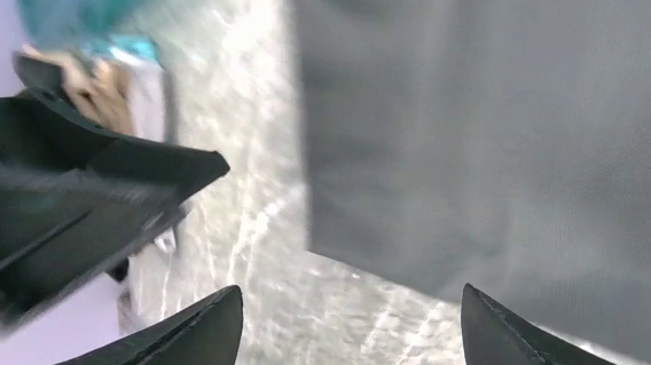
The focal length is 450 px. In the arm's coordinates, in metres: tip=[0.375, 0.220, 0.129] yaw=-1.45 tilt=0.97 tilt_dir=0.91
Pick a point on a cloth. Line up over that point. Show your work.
Cloth: at (512, 124)
Going straight down, the gripper lands at: (524, 237)
Offset right in the image ≈ -0.010 m
Offset up in the image ≈ 0.056 m
Image right, in the arm's axes = (cos(yaw), sin(yaw)) = (cos(-1.45), sin(-1.45)) = (0.121, -0.993)
Image up, in the arm's axes = (-sin(yaw), cos(yaw)) = (0.993, 0.121)
Move = offset right · image right + offset up · image up = -0.010 · (0.121, -0.993) + 0.056 · (0.993, 0.121) = (0.054, 0.017) m
Goal = tip + move = (0.375, 0.220) + (0.054, 0.017) = (0.429, 0.237) m
Distance to move = √(0.054² + 0.017²) = 0.057 m
Lined up to begin with (within 0.02 m)? 0.057 ≥ 0.02, so no
